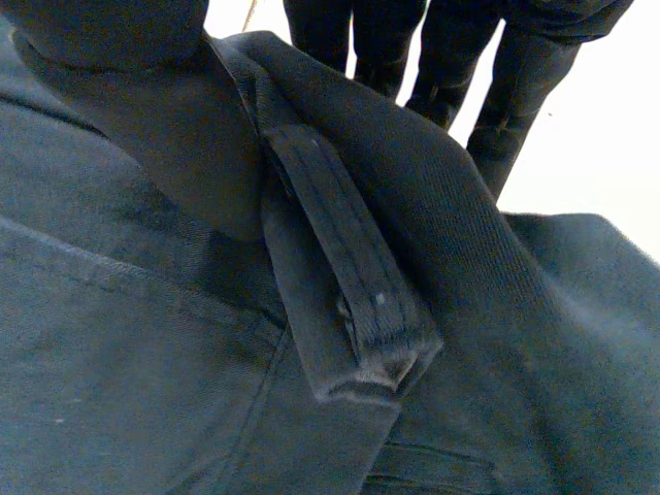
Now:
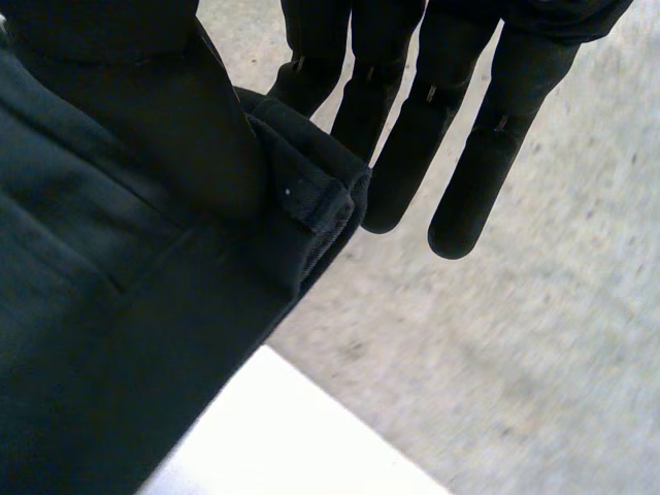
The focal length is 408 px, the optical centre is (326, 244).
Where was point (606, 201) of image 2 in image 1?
out of view
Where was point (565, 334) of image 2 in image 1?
out of view
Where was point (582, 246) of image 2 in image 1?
out of view
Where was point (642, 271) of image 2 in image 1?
out of view
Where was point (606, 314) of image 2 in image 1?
out of view
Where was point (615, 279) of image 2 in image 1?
out of view
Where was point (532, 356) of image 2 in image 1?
out of view
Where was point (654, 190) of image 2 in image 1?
out of view
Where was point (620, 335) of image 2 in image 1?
out of view
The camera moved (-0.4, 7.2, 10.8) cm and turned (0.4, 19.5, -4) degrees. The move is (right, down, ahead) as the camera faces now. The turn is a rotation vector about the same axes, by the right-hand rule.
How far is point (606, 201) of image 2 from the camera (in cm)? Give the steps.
In image 1: out of view, so can't triangulate
Estimated depth ≈ 45.2 cm
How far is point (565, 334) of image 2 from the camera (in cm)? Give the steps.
In image 1: out of view, so can't triangulate
Estimated depth ≈ 46.1 cm
